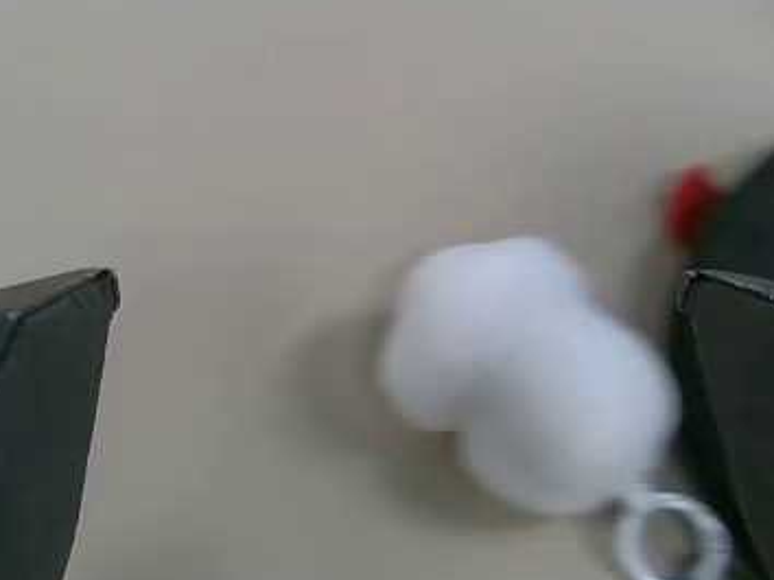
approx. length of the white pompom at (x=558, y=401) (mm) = 71
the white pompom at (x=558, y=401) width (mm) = 45
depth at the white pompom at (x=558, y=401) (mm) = 194
